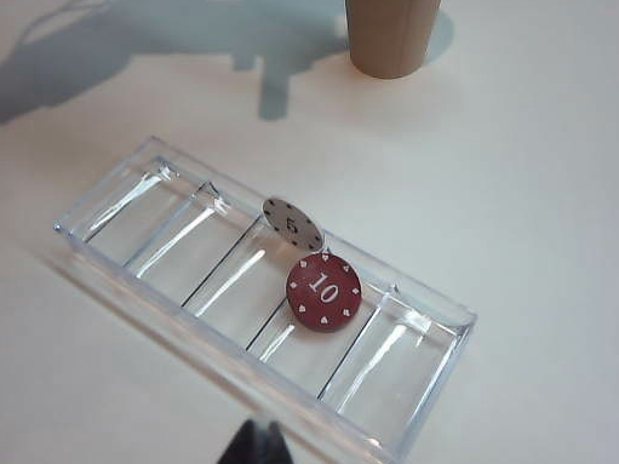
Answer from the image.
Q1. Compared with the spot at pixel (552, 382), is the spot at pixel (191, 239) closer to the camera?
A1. nope

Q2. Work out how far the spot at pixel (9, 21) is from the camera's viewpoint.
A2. 424 mm

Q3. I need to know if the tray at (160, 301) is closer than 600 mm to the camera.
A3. yep

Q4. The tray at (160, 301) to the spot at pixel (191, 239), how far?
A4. 40 mm

